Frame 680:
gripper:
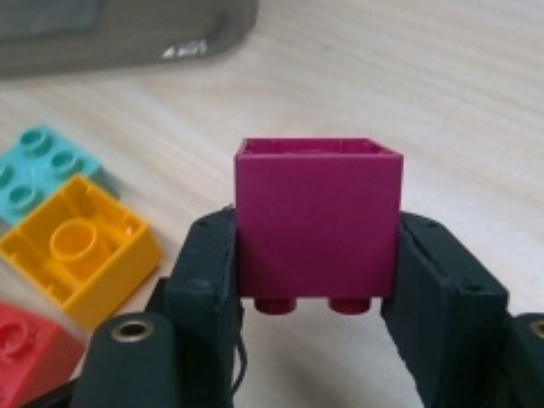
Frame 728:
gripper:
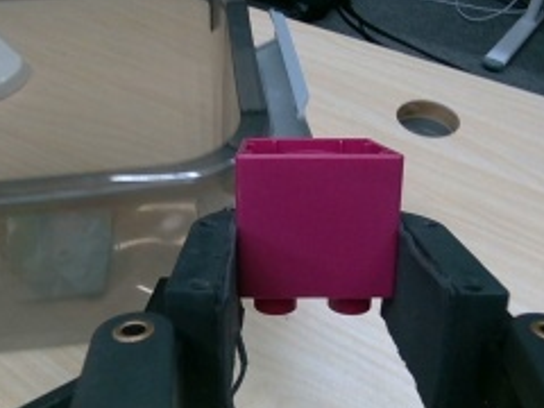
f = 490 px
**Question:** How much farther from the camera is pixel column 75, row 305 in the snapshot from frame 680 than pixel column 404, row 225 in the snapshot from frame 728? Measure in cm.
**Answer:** 3.6cm

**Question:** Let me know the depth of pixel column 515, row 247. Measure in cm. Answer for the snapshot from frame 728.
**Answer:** about 30.6cm

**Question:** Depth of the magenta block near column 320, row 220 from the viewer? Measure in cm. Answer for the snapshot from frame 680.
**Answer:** about 9.1cm

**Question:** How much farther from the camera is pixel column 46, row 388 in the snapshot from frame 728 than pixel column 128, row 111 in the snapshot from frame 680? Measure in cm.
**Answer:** 4.8cm

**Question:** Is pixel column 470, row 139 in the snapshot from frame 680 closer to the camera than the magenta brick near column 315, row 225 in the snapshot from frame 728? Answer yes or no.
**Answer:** no

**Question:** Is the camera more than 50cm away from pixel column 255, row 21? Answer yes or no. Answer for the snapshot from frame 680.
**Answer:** no

